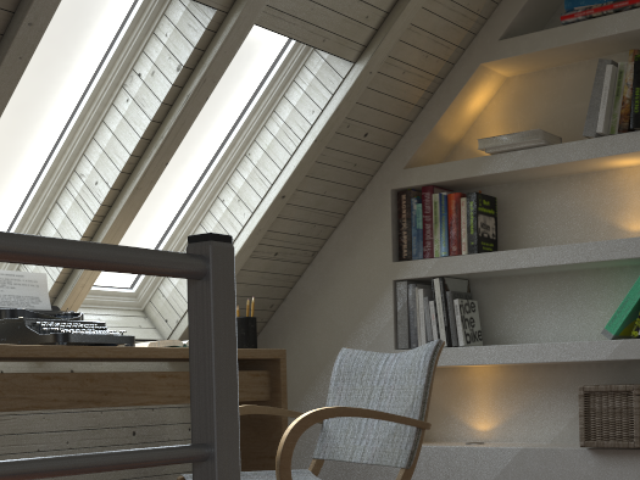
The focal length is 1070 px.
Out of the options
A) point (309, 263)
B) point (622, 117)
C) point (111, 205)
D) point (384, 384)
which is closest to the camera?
point (384, 384)

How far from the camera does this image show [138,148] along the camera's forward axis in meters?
3.19

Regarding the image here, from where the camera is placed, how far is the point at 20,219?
338 centimetres

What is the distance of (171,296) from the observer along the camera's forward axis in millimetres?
3937

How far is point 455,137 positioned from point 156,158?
129 cm

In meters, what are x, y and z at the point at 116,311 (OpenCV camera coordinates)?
(-0.74, 0.26, 3.91)

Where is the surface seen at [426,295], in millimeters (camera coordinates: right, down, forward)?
(384, 201, 3888)

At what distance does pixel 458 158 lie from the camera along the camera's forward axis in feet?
13.3

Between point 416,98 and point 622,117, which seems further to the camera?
point 416,98

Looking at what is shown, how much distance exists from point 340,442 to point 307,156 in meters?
1.09

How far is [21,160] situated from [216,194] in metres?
0.75

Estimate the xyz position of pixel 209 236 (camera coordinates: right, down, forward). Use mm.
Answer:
(-101, -2, 987)

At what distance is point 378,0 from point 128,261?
262 cm

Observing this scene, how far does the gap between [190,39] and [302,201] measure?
0.94 metres

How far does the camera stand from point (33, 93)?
3.17 m

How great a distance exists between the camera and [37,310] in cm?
321

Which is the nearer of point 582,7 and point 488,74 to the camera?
point 582,7

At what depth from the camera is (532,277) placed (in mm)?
3826

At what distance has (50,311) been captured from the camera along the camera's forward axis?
3.25 metres

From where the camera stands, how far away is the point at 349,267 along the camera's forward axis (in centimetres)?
407

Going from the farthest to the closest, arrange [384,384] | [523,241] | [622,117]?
[523,241], [622,117], [384,384]

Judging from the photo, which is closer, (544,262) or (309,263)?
(544,262)

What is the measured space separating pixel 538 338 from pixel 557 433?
0.34 m
